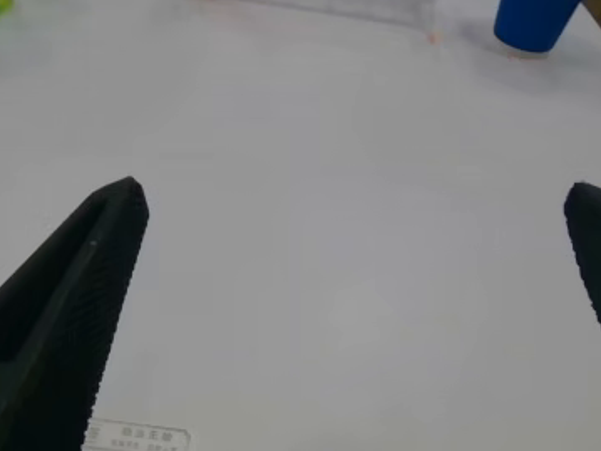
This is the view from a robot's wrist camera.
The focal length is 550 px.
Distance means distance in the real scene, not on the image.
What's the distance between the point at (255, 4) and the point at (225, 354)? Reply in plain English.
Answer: The distance separating the point at (255, 4) and the point at (225, 354) is roughly 37.8 centimetres.
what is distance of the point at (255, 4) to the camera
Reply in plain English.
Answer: In camera coordinates, the point at (255, 4) has a depth of 51.4 centimetres.
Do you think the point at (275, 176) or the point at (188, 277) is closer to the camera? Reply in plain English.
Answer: Between the point at (275, 176) and the point at (188, 277), the one closer to the camera is the point at (188, 277).
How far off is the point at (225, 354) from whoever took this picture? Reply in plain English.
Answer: In this image, the depth of the point at (225, 354) is roughly 24.8 centimetres.
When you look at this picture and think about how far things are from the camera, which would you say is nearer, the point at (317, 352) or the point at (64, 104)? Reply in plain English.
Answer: The point at (317, 352) and the point at (64, 104) differ in depth, and the closer of them is the point at (317, 352).
